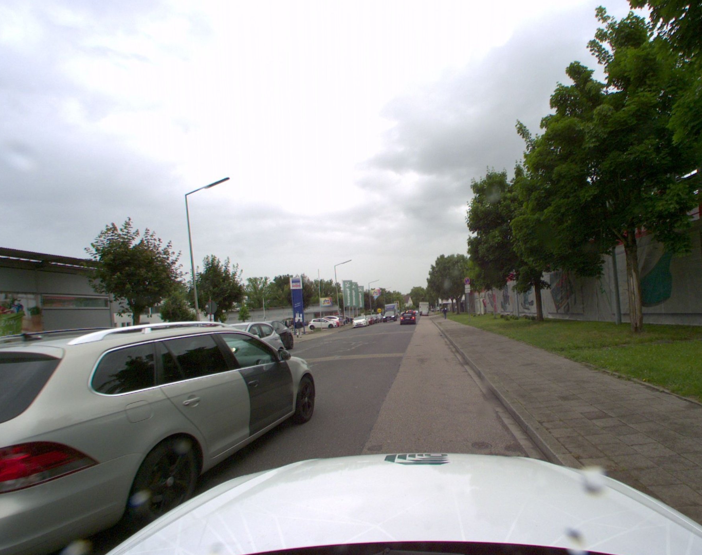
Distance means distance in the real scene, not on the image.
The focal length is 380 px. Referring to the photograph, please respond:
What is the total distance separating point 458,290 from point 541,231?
5331cm

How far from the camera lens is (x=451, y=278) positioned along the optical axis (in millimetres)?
61050

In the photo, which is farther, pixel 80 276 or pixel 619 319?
pixel 80 276

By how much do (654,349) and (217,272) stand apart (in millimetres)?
27304

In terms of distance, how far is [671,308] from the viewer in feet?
38.5

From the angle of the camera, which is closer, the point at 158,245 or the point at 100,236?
the point at 100,236

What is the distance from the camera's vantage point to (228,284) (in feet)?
96.3

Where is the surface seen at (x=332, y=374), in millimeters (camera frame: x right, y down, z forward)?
(-381, 2371, 9585)

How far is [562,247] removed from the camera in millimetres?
11545

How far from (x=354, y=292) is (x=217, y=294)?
35560 millimetres

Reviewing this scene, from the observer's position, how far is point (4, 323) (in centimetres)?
1768

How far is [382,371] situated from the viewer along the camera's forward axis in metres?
9.38

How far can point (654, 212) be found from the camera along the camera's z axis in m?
9.09

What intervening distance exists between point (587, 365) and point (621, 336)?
4.13 metres

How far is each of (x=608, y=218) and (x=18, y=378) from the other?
14.2m

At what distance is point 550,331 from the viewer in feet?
45.1

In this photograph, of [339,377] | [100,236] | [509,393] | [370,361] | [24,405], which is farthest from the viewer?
[100,236]

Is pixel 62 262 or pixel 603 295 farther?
pixel 62 262

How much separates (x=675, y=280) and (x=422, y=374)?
394 inches

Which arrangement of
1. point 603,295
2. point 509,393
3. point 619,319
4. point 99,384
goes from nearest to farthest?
point 99,384 → point 509,393 → point 619,319 → point 603,295

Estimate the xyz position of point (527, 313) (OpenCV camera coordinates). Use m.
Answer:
(14.62, 2.88, 29.55)

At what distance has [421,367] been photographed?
9685 mm

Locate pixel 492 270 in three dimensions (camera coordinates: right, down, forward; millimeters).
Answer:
(8143, -435, 20860)
